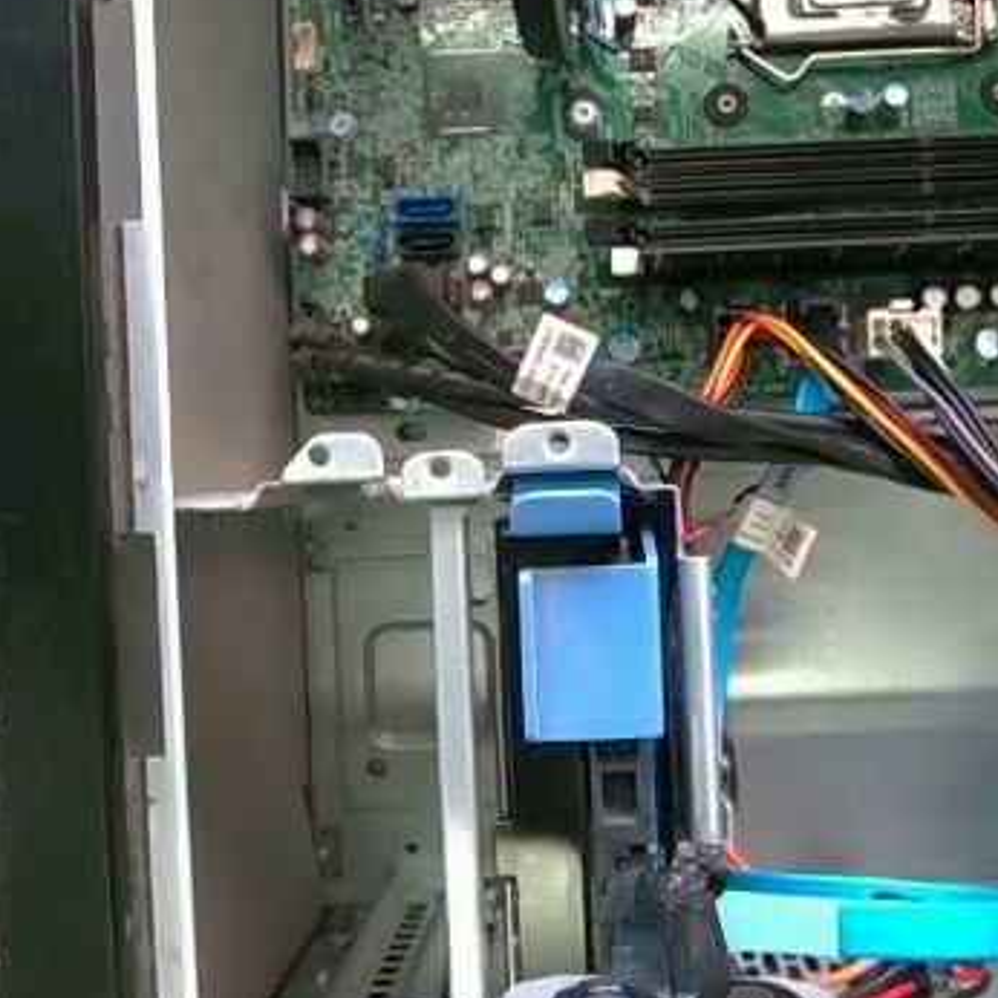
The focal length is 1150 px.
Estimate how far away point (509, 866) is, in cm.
17.8
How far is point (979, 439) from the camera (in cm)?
26.0
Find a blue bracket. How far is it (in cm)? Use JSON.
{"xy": [797, 915], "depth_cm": 16.5}
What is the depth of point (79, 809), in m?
0.156
